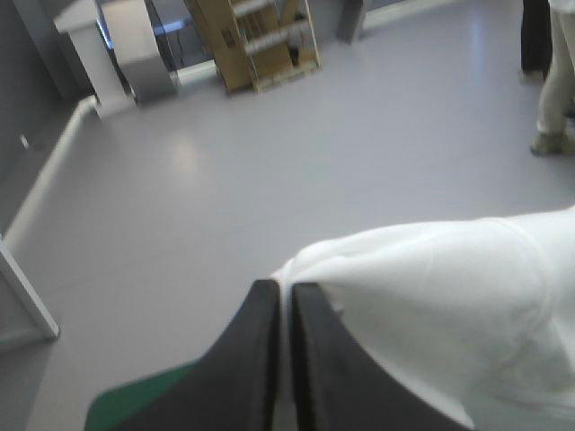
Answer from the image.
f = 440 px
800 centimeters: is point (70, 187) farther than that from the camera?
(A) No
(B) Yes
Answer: (A)
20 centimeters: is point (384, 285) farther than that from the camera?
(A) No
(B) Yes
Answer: (A)
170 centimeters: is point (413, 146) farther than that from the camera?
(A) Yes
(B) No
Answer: (A)
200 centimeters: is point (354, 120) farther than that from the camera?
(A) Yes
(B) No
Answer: (A)
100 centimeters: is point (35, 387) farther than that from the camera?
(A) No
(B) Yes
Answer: (B)
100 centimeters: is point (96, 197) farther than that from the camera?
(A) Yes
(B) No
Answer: (A)
